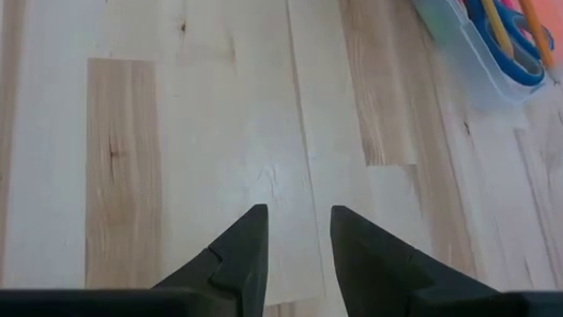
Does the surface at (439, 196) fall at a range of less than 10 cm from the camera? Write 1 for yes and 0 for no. 0
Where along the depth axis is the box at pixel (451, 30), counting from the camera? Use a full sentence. The box at pixel (451, 30) appears at a camera distance of 28.0 cm.
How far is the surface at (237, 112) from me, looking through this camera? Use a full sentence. The distance between the lens and the surface at (237, 112) is 22.2 cm.
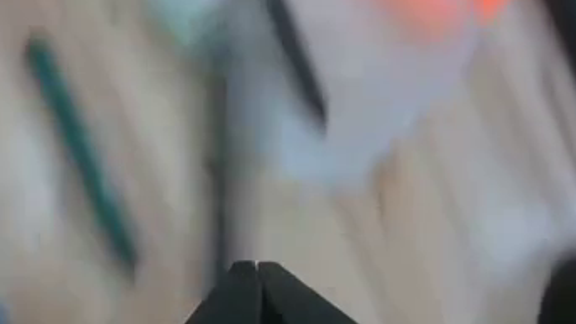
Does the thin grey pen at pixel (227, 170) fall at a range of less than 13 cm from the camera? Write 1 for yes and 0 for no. 0
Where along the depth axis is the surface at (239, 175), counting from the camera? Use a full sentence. The surface at (239, 175) appears at a camera distance of 22.0 cm.
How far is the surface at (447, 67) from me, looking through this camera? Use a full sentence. The distance between the lens and the surface at (447, 67) is 31.9 cm.
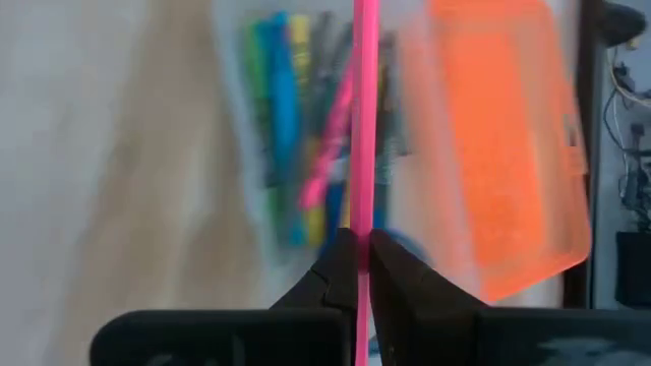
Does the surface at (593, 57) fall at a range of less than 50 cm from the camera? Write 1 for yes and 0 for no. 1
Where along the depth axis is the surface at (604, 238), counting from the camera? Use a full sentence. The surface at (604, 238) appears at a camera distance of 207.3 cm.
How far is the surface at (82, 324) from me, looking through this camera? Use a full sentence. The distance between the lens and the surface at (82, 324) is 14.7 cm.
